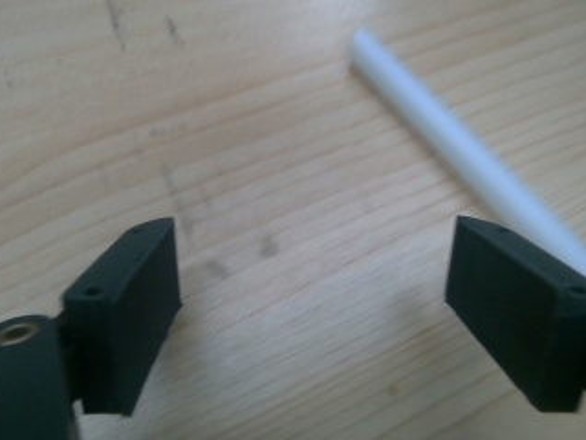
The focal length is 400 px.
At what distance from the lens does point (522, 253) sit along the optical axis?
0.256 feet

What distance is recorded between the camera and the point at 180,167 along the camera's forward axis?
0.130 meters

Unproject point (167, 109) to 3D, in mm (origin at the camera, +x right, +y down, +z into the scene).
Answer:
(-45, -40, 140)

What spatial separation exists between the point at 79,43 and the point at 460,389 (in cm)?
17.8

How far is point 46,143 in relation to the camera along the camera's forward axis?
0.130m

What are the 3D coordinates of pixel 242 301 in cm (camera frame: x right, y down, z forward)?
(-1.5, 2.3, 11.4)

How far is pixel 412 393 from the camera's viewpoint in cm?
10.8

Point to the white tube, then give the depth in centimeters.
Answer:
(473, 154), 13.1 centimeters

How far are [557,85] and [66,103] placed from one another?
18.8 cm

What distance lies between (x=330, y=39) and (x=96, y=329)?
0.143 meters

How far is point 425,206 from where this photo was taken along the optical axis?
0.132 metres

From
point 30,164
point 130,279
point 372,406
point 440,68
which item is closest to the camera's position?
point 130,279

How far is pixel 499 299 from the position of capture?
0.264 feet

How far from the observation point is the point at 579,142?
0.491 ft

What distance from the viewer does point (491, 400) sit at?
4.28 inches

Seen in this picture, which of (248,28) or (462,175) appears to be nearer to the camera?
(462,175)

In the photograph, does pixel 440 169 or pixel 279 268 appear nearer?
pixel 279 268

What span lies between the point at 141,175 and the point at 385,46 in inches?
4.29
